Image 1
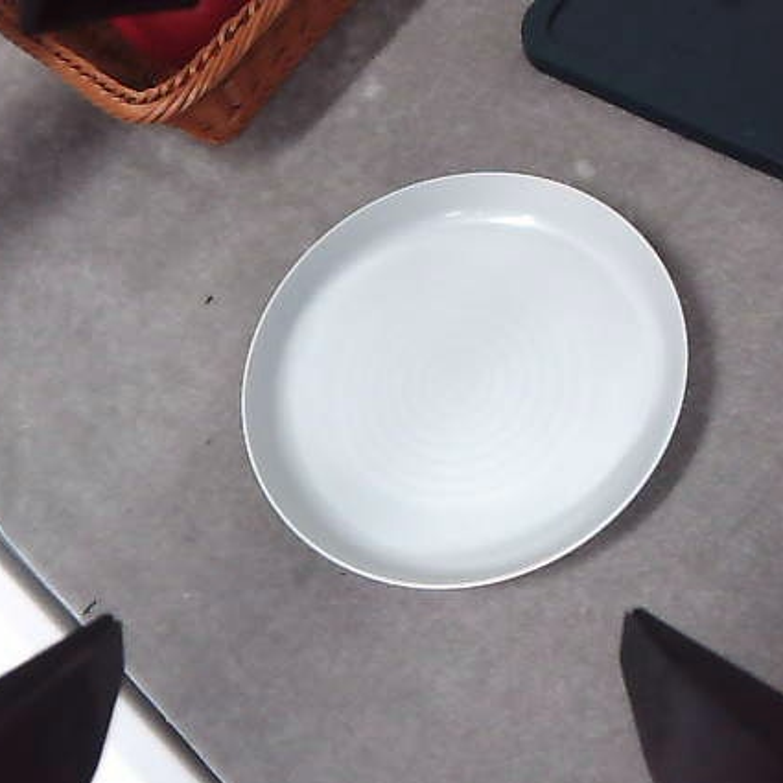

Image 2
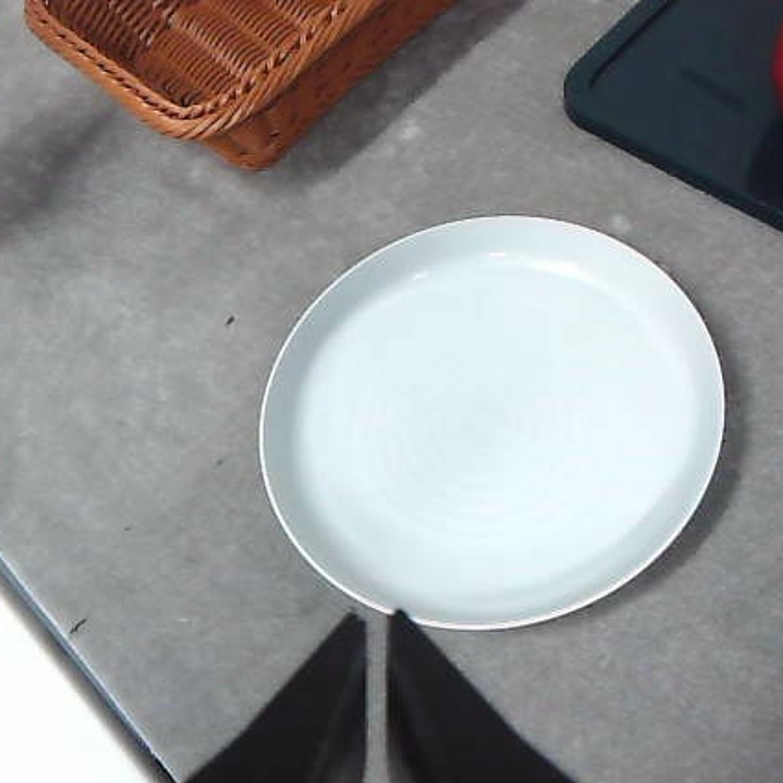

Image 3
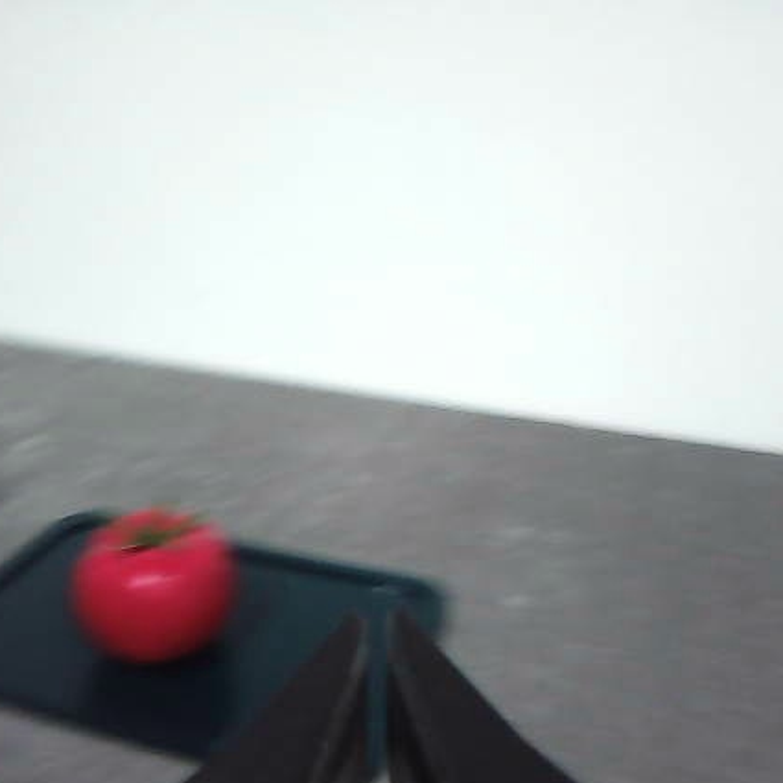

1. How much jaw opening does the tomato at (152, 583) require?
0.081 meters or so.
